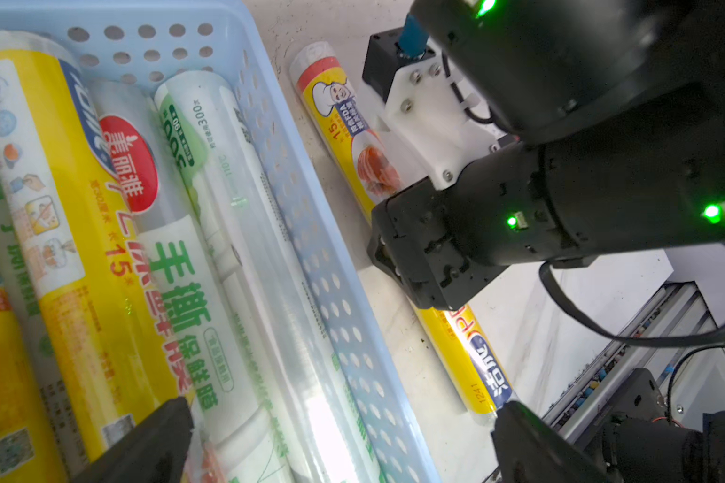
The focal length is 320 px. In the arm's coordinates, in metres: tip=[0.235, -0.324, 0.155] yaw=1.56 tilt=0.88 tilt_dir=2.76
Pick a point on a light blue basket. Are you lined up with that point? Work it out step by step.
Light blue basket: at (136, 33)
Going straight down, the gripper lands at: (280, 390)
Gap right in the picture ~ -0.094 m
Gap up in the picture ~ 0.165 m
Picture right, in the arm's axes = (cos(yaw), sin(yaw)) = (cos(1.56), sin(1.56)) = (0.011, 1.000)
Picture up, in the arm's axes = (-sin(yaw), cos(yaw)) = (-1.000, 0.011)
Move = gap right * picture right + gap up * picture up = -0.094 * (0.011, 1.000) + 0.165 * (-1.000, 0.011) = (-0.166, -0.092) m
Target = tip + move = (0.235, -0.324) + (-0.166, -0.092) = (0.069, -0.416) m
Distance to move = sqrt((-0.166)**2 + (-0.092)**2) = 0.190 m
Lined up (within 0.02 m)? 0.190 >= 0.02, so no
